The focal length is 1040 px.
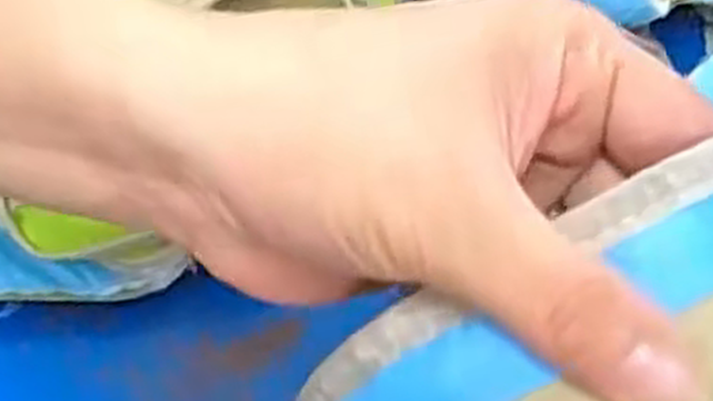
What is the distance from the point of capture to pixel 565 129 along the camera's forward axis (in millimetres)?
230

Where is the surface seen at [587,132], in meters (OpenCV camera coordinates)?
(0.052, -0.015, 0.230)

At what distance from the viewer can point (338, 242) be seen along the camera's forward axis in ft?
0.684

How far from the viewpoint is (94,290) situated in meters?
0.506

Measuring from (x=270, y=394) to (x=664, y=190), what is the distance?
12.37 inches

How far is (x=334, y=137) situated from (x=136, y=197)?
5.8 centimetres

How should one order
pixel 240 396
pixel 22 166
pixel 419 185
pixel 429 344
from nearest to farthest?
1. pixel 419 185
2. pixel 429 344
3. pixel 22 166
4. pixel 240 396

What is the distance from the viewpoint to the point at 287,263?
222 mm

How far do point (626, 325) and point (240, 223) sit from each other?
0.269 ft

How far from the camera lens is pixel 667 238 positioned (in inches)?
8.26

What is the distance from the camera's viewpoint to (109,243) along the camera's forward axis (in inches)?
19.91

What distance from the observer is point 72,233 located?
19.94 inches

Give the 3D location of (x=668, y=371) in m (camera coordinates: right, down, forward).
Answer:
(0.061, 0.033, 0.197)

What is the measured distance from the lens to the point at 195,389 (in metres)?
0.504

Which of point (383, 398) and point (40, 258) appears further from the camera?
point (40, 258)

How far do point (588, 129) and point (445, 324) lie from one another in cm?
5.4

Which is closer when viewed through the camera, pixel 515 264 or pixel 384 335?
pixel 515 264

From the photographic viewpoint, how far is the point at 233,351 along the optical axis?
509 mm

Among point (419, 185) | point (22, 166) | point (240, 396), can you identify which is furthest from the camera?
point (240, 396)

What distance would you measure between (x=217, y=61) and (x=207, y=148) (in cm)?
1.7

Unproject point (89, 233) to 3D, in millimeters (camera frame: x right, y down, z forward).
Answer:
(-127, 16, 506)

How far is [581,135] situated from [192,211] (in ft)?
0.287
